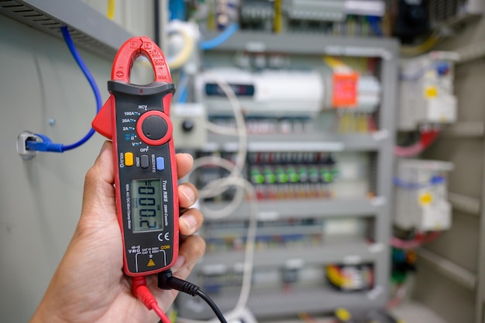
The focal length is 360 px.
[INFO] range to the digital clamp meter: 26.4 cm.
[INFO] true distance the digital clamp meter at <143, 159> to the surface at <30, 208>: 8.8 cm.
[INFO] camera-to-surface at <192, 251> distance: 29.6 cm.
